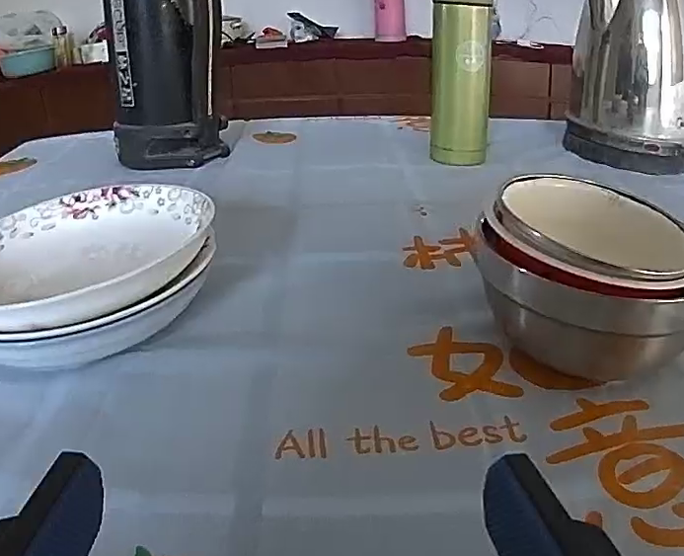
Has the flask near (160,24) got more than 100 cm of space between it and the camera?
No

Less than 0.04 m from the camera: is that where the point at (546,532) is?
No

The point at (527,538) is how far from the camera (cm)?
9.6 cm, roughly.

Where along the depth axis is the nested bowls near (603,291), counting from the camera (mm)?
228 mm, roughly.

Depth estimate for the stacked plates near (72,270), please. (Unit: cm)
Roughly 37.0 cm.

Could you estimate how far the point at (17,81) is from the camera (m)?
2.179 m or so.

